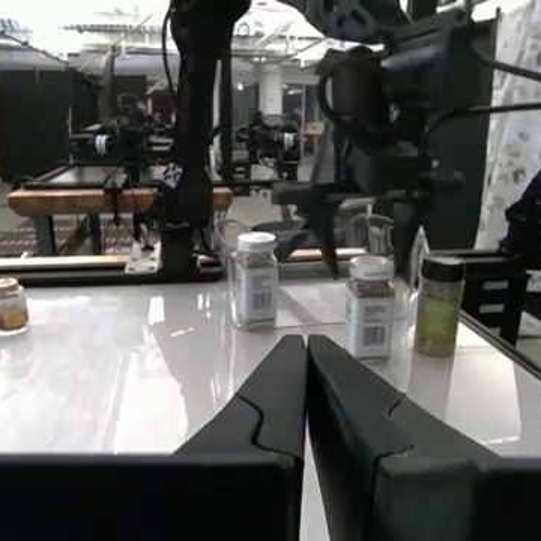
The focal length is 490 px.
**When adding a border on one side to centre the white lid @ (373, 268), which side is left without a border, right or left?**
Left

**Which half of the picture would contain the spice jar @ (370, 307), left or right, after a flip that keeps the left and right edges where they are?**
Right

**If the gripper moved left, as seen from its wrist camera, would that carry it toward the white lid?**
No

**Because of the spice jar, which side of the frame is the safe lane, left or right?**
Left

